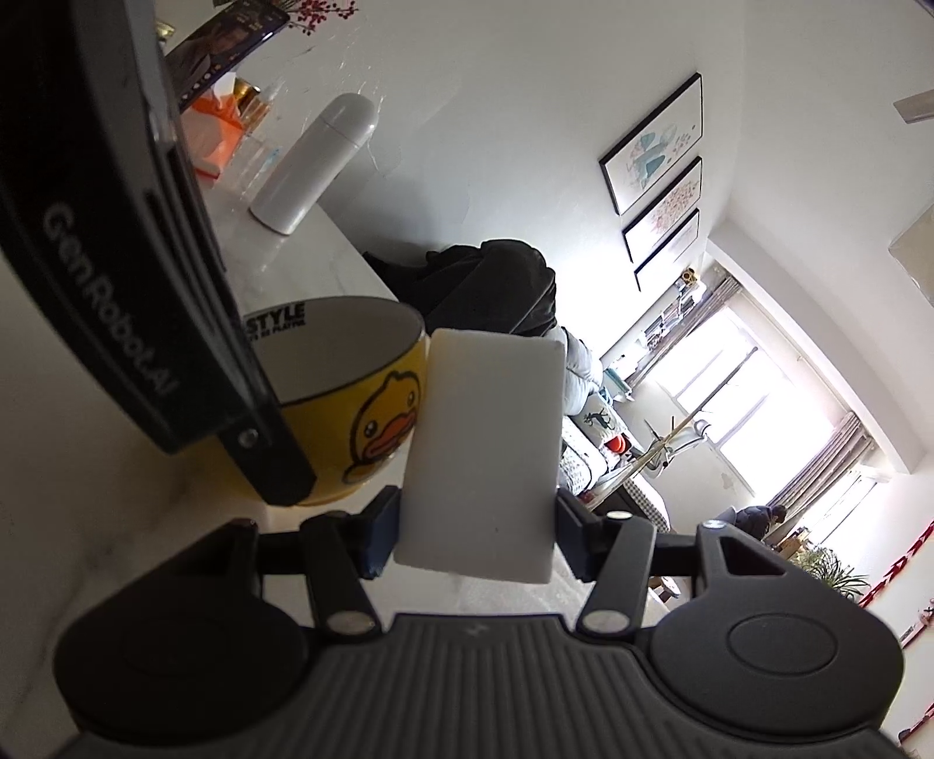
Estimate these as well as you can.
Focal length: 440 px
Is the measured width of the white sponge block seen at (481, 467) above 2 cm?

yes

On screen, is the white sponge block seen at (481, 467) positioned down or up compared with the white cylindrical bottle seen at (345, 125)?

down

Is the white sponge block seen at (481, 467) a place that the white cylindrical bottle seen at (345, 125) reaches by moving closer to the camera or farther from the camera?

closer

